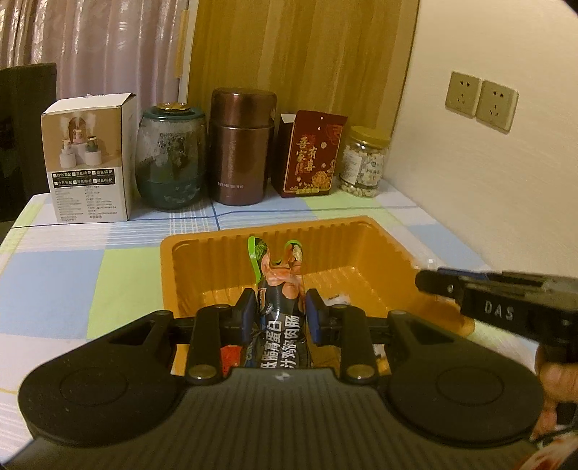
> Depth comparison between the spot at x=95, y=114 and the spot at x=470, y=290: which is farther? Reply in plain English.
Of the spot at x=95, y=114 and the spot at x=470, y=290, the more remote from the camera is the spot at x=95, y=114.
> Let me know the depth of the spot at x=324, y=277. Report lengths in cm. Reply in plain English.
The camera is separated from the spot at x=324, y=277 by 34.0 cm.
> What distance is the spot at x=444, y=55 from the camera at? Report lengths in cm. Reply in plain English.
In camera coordinates, the spot at x=444, y=55 has a depth of 43.4 cm.
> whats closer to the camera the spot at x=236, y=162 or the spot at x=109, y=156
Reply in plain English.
Comparing the spot at x=236, y=162 with the spot at x=109, y=156, the nearer to the camera is the spot at x=109, y=156.
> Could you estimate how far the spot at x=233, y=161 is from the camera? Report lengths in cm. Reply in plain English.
Relative to the camera, the spot at x=233, y=161 sits at a depth of 42.5 cm.
